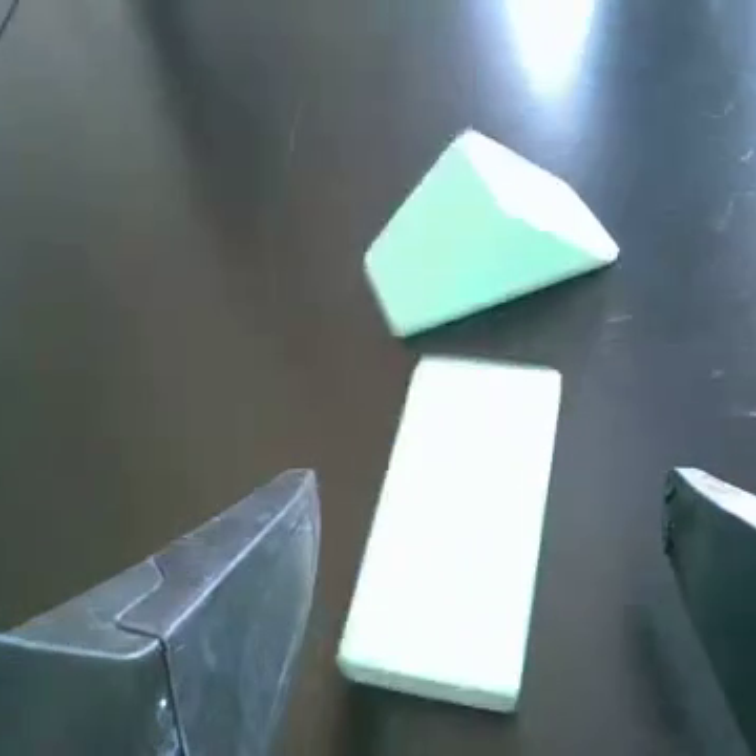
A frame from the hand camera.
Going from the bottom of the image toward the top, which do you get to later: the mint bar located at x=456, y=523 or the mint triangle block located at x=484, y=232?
the mint triangle block
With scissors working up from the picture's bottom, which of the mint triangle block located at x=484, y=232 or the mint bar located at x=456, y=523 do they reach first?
the mint bar
